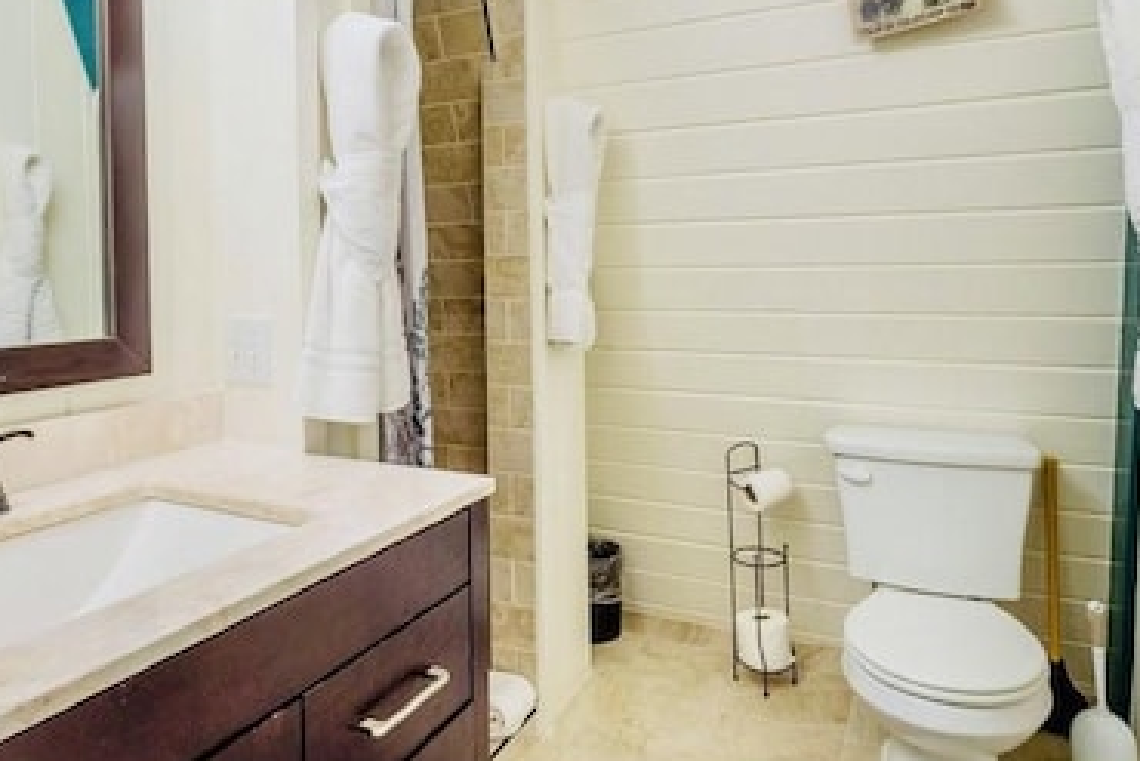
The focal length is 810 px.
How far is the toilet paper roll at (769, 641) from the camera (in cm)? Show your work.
Endpoints: (766, 608), (766, 674)
Actual span ≈ 18.2 cm
Span in the image = 674 − 608 = 66 px
Depth = focal length × actual span / span in the image = 810 × 18.2 / 66 = 223.4 cm
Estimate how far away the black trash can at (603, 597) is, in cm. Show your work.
Endpoints: (606, 537), (605, 643)
Actual span ≈ 33.2 cm
Span in the image = √((606 − 605)² + (643 − 537)²) = 106 px
Depth = focal length × actual span / span in the image = 810 × 33.2 / 106 = 253.7 cm
